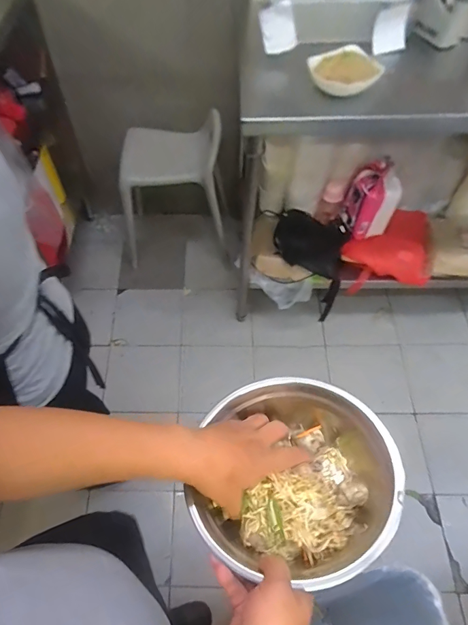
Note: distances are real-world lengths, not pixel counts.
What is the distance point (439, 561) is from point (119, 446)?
4.485ft

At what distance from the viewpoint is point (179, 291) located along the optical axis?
1821mm

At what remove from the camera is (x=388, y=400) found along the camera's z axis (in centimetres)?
159.6

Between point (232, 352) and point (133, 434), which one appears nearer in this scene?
point (133, 434)

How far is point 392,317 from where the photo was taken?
183.5 cm

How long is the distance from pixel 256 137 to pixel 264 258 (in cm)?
52.2

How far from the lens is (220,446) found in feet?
1.300

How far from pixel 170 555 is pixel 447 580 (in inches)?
35.67

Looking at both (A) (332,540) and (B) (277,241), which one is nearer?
(A) (332,540)

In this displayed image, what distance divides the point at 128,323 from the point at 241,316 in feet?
1.644

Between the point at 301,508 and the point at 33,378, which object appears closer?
the point at 301,508

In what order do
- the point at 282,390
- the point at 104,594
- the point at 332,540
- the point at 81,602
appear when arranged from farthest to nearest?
the point at 282,390 → the point at 332,540 → the point at 104,594 → the point at 81,602

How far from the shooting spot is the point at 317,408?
0.527 m

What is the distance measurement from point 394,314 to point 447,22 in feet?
3.182

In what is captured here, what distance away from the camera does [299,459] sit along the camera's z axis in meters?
0.441

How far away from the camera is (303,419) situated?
0.530m

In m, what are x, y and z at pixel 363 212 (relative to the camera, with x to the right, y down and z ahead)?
(0.458, -0.330, 1.565)

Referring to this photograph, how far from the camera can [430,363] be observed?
1.704m

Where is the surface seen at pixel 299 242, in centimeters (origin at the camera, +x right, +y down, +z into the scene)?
(22.0, -21.8, 146.9)

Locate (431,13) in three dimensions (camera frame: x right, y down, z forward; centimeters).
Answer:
(53.4, -79.2, 132.4)

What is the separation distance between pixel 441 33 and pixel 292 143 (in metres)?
0.500

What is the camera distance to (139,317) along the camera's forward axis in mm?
1745

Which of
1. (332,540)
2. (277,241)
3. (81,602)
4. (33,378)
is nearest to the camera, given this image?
(81,602)
